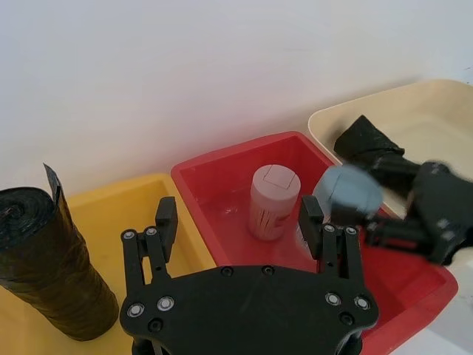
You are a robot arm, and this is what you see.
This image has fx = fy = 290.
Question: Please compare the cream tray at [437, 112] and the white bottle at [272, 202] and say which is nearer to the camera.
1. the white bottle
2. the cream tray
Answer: 1. the white bottle

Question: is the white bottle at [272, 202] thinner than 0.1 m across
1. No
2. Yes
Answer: 2. Yes

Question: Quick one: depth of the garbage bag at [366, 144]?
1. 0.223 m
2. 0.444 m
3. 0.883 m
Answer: 2. 0.444 m

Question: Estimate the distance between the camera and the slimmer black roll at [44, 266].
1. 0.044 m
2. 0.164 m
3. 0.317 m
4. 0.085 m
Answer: 2. 0.164 m

